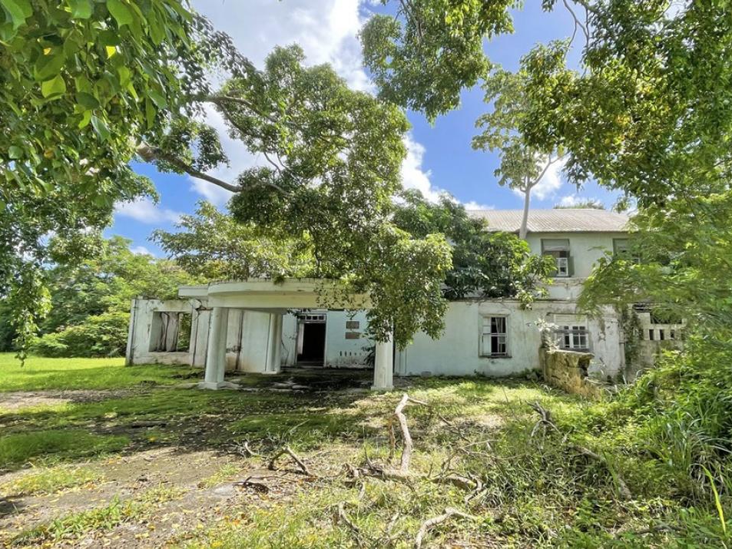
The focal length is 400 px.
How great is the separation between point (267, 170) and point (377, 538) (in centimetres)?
662

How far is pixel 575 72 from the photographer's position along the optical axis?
14.4 feet

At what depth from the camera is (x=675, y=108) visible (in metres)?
3.47

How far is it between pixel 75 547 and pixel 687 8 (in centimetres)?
651

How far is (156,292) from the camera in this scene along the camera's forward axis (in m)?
18.8

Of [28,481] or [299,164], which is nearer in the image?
[28,481]

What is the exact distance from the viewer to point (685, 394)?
12.5 feet

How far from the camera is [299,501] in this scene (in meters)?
3.50

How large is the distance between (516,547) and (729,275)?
229 centimetres

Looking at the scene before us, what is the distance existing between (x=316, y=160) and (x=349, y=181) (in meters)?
0.87

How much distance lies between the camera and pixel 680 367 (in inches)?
158

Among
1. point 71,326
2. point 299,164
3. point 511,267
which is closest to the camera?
point 299,164

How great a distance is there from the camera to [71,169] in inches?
121

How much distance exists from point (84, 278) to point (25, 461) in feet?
66.8

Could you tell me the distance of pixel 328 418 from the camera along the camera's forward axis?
693 centimetres

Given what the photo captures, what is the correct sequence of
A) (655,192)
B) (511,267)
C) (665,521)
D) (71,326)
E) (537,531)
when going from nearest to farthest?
(665,521), (537,531), (655,192), (511,267), (71,326)

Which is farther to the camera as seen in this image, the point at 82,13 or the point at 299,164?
the point at 299,164

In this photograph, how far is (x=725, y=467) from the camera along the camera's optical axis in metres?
2.44

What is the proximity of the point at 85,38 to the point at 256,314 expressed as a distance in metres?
13.4

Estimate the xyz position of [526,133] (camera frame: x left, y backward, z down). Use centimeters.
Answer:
(-190, -445, -165)

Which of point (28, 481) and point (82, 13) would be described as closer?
point (82, 13)

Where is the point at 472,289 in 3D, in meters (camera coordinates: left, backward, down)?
(-3.38, -12.06, 0.47)

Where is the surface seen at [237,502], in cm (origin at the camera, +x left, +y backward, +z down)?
(106, -366, 196)
